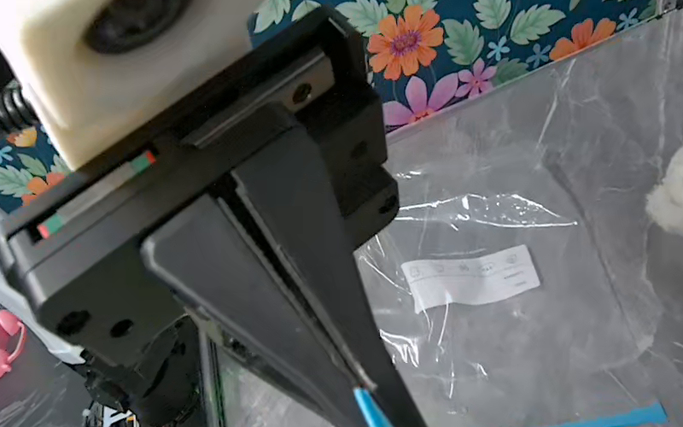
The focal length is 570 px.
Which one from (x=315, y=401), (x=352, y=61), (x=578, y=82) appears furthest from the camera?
(x=578, y=82)

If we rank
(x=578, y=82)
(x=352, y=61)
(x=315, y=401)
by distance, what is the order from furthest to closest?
(x=578, y=82), (x=352, y=61), (x=315, y=401)

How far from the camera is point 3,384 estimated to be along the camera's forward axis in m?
0.70

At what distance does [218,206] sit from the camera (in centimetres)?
13.2

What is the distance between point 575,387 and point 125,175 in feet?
1.55

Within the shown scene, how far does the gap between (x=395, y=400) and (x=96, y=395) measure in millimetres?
525

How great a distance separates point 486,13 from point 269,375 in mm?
746

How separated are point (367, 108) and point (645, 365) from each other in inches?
17.50

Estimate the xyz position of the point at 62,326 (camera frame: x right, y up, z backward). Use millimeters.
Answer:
(-67, -26, -135)

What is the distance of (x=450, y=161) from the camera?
2.416 ft

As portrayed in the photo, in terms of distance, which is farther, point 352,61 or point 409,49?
point 409,49

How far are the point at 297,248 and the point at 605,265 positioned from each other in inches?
20.68

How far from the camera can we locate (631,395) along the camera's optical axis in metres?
0.48

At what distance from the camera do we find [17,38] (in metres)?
0.07

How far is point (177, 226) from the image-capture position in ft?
0.42

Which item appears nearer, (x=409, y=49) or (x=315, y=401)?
(x=315, y=401)

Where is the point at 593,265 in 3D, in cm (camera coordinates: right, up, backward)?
(25.3, -5.1, -58.0)

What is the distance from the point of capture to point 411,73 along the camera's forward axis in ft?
2.68

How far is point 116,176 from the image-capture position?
0.14 metres

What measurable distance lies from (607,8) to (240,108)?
822 mm

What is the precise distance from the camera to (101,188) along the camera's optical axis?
137 mm

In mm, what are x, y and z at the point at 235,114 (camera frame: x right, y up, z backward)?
(-27, 23, -145)

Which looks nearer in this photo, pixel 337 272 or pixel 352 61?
pixel 337 272
